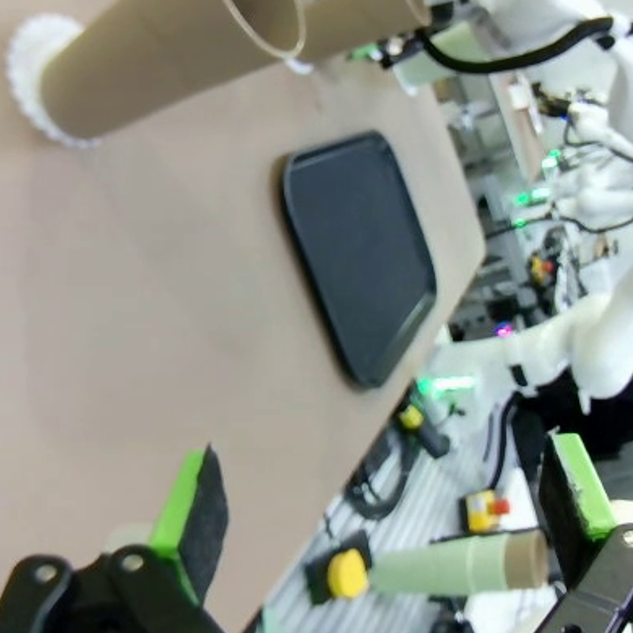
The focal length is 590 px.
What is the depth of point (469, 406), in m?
1.15
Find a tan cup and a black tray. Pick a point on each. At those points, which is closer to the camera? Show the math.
Tan cup: pixel (215, 15), depth ≈ 27.1 cm
Black tray: pixel (353, 221), depth ≈ 69.5 cm
Depths: 27.1 < 69.5
Closer to the camera: tan cup
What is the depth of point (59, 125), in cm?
34.9
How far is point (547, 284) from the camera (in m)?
2.56
